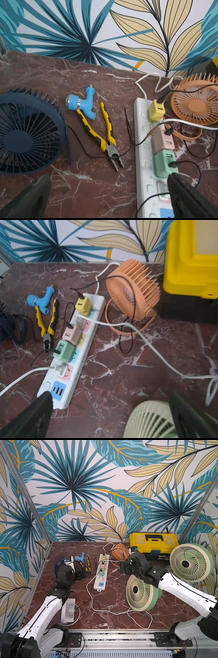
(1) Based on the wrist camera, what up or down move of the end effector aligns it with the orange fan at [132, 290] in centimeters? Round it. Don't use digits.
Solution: Four centimetres up
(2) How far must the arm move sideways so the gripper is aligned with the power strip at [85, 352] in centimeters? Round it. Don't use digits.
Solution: Seven centimetres left
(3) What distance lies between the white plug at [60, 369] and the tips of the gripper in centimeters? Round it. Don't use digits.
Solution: Twenty-four centimetres
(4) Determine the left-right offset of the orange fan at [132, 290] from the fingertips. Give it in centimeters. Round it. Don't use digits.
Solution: Four centimetres right
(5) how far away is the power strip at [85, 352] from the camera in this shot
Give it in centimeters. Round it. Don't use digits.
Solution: Thirty-three centimetres
